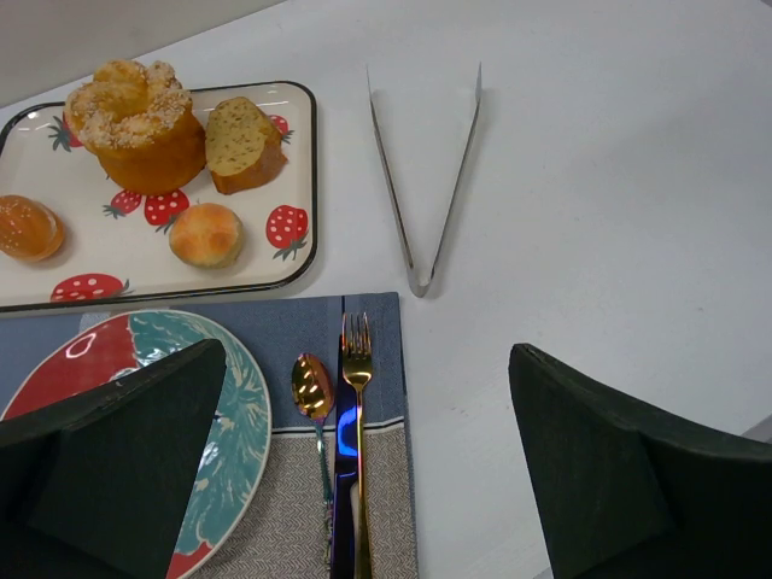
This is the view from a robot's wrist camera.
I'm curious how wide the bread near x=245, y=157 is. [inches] 3.1 in
